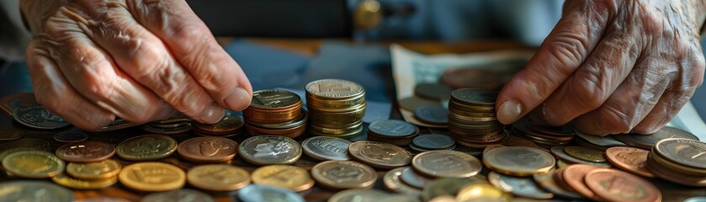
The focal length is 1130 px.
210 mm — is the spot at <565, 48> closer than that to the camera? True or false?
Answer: false
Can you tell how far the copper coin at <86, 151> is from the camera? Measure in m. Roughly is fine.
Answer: Somewhere near 0.40 m.
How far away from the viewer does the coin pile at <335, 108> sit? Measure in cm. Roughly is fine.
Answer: Looks like 43 cm.
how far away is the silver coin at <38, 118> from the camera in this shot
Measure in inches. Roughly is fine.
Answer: I'd say 17 in.
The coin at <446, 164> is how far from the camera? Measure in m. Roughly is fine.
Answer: 0.40 m, roughly.
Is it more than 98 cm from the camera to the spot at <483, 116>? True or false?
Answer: false
